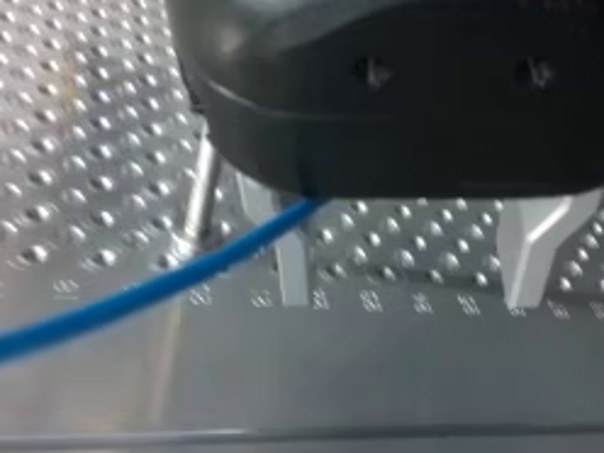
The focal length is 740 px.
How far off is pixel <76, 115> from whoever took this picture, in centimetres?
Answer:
30.3 centimetres
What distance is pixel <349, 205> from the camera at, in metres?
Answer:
0.302 metres
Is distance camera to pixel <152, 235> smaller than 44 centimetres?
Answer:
yes
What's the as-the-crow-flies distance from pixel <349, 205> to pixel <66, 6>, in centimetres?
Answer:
18.1 centimetres
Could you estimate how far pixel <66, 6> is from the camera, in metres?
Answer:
0.375 metres
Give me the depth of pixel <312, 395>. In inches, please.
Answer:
8.6 inches
